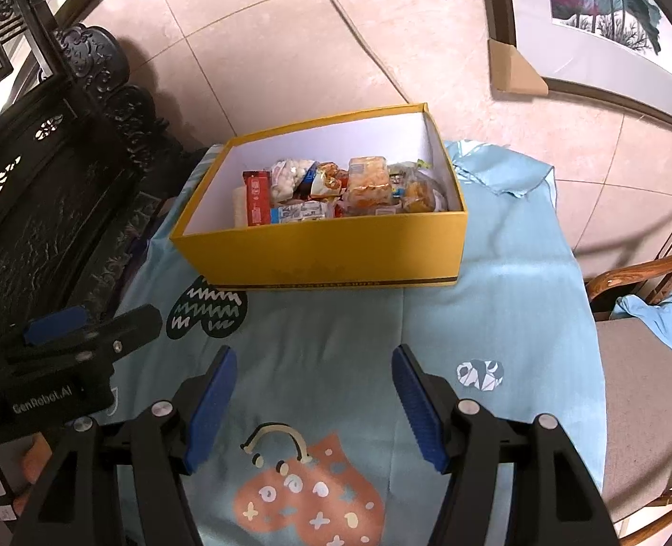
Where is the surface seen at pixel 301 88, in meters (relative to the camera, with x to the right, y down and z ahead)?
(-0.053, -0.304, 0.411)

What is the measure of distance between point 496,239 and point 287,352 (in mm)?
294

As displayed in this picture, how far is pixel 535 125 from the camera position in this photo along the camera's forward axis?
1.260ft

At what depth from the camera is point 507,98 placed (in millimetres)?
360

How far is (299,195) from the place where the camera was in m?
0.396

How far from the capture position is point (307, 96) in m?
0.423

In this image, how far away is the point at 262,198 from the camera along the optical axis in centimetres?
33.6

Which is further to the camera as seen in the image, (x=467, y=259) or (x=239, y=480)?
(x=467, y=259)

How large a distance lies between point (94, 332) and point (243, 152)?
435 mm

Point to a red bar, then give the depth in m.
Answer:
(256, 200), 0.332 m

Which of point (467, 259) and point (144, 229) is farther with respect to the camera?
point (144, 229)

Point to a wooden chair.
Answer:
(641, 393)

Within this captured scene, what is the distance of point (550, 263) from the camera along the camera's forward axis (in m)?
0.293

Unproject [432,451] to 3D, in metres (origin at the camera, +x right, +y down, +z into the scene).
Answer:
(0.028, 0.051, 0.069)

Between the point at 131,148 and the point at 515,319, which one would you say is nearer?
the point at 515,319

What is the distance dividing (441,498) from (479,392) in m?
0.109

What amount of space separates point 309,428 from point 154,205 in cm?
50.2

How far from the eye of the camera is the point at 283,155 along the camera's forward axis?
0.451 meters

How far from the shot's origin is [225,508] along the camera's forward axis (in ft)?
0.727
